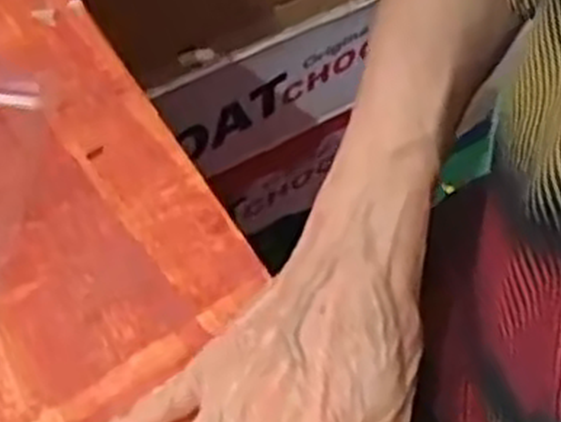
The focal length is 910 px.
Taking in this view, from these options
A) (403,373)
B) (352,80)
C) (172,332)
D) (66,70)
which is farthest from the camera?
(352,80)

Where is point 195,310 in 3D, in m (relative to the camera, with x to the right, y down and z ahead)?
(-0.035, 0.042, 0.401)

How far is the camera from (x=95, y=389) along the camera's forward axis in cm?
38.9

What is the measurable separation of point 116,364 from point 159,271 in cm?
4.3

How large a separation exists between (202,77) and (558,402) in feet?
1.83

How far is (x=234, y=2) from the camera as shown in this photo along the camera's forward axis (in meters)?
1.26

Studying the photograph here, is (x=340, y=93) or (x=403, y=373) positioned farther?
(x=340, y=93)

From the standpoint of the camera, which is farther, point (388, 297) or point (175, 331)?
point (175, 331)

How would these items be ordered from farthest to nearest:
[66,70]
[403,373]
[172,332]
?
[66,70], [172,332], [403,373]

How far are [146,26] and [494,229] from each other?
2.902ft

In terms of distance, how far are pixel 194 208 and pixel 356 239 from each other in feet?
0.32

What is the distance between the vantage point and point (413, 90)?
1.236 ft

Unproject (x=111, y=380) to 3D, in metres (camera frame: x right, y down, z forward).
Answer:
(-0.068, 0.068, 0.390)

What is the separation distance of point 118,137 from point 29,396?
0.12m

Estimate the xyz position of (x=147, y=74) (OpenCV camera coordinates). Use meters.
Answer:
(-0.177, -0.184, 1.251)

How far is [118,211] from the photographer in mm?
424

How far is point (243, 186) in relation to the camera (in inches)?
38.99

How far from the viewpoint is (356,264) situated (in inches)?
13.84

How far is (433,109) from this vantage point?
0.38m

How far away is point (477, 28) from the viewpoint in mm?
387

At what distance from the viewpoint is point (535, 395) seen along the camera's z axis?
12.65 inches

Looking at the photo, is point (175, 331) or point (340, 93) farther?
point (340, 93)

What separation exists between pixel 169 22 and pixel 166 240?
85.1 centimetres
